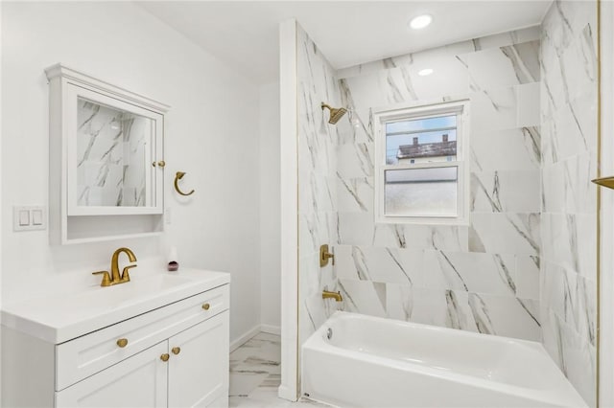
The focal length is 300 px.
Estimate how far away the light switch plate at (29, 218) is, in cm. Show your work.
Opposite edges: (13, 218), (46, 218)
Real size ≈ 15.3 cm
Size in the image = 46 - 13 = 33 px
Depth = focal length · real size / size in the image = 300 · 15.3 / 33 = 139.1 cm
